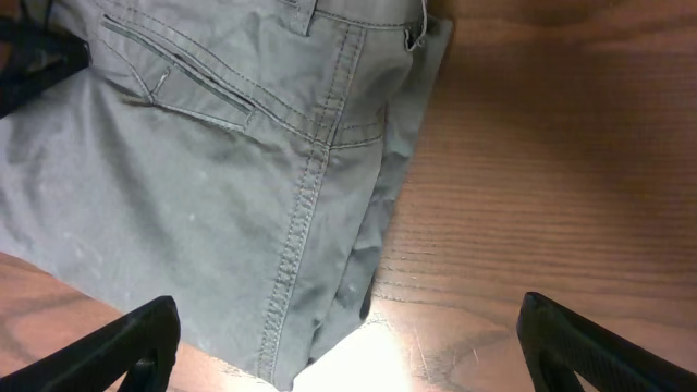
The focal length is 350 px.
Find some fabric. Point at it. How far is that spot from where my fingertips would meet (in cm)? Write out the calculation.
Where the fingertips would meet: pixel (344, 324), depth: about 9.5 cm
Fabric: pixel (204, 161), depth: about 22.7 cm
Ahead = object depth - fingertip depth = 22.7 - 9.5 = 13.2 cm
Right of the fingertips: about -9.1 cm
Down from the fingertips: about -5.6 cm
Distance = sqrt(ahead^2 + right^2 + down^2) = sqrt(13.2^2 + (-9.1)^2 + (-5.6)^2) = 17.0 cm
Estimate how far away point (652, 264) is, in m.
0.214
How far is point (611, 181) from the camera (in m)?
0.214
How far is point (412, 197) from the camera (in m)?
0.228
